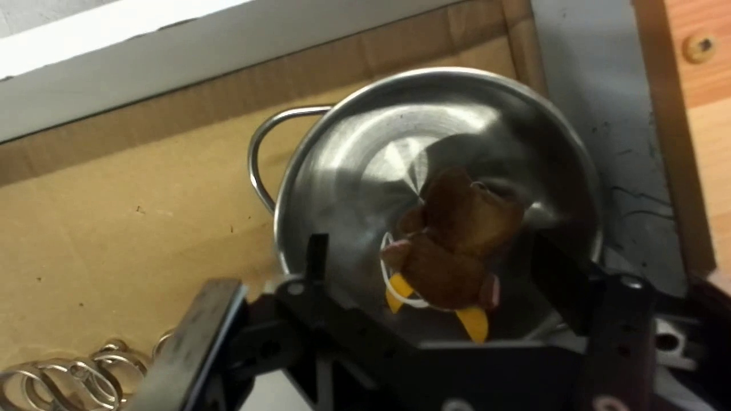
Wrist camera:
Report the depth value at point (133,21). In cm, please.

12.2 cm.

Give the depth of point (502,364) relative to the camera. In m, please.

0.085 m.

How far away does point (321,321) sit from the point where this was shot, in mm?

99 mm.

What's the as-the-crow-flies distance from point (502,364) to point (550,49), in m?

0.139 m.

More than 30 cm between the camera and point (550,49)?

No.

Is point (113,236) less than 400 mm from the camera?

Yes.

